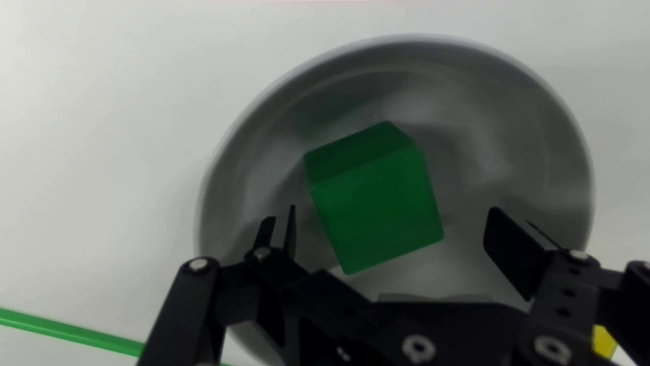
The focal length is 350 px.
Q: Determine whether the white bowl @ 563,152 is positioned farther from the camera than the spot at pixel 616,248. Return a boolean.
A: False
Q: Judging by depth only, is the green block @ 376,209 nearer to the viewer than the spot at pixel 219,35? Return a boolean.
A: True
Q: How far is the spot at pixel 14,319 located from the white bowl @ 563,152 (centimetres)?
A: ~32.1 cm
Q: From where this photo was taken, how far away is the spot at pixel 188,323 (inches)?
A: ~3.3 in
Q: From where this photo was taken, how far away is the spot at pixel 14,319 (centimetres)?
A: ~22.2 cm
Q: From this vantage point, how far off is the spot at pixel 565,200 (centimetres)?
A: ~15.3 cm
